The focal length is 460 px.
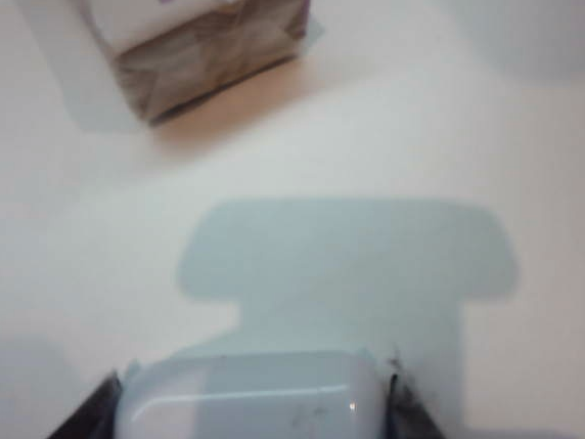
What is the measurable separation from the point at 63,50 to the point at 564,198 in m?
0.14

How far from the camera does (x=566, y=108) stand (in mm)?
126

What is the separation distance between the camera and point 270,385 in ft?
0.29

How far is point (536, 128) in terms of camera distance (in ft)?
0.41

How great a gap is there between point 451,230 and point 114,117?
0.313 ft

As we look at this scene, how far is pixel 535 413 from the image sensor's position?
0.10 m

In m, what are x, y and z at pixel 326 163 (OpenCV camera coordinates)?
(0.009, -0.015, 0.123)

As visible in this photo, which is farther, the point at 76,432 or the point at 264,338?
the point at 264,338

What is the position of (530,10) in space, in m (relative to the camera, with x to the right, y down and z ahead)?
(0.070, -0.062, 0.136)

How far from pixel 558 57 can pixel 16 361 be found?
0.16 meters

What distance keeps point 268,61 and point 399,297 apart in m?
0.07

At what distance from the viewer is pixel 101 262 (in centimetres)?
11.7

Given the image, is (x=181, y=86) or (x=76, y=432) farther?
(x=181, y=86)

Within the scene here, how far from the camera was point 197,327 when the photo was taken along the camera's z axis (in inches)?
4.41

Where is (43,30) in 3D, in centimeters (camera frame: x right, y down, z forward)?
(-7.3, -5.6, 13.7)

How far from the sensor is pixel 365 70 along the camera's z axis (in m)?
0.13

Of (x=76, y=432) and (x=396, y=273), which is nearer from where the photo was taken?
(x=76, y=432)

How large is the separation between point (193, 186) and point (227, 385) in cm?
5.4

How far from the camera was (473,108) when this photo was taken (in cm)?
12.7

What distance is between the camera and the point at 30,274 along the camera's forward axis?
11.7 centimetres

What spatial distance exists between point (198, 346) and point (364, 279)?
0.04 meters
